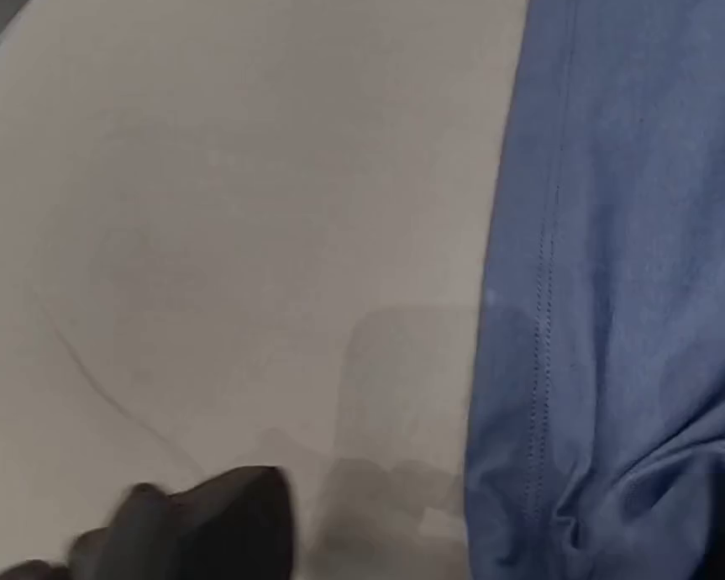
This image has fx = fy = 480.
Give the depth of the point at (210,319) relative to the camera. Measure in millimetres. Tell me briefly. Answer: Roughly 154 millimeters from the viewpoint.
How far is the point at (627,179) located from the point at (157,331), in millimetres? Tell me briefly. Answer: roughly 161 millimeters
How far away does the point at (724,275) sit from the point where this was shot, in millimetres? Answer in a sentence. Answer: It's about 103 millimeters away.
